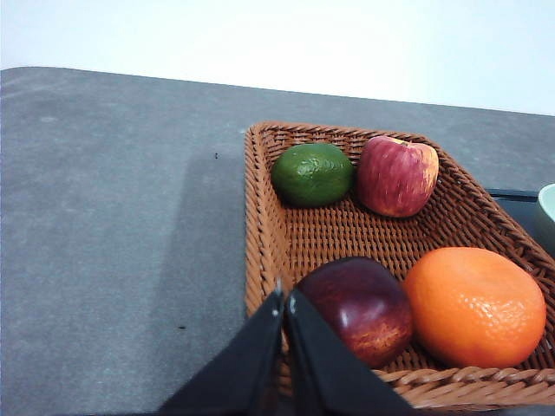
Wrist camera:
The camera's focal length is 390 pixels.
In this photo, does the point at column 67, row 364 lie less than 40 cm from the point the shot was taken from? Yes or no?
yes
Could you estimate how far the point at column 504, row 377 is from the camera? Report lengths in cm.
17.7 cm
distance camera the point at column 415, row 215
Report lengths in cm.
37.9 cm
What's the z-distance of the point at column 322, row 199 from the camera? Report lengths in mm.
353 mm
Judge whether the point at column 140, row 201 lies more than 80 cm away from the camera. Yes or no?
no
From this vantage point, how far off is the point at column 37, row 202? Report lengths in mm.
347 mm
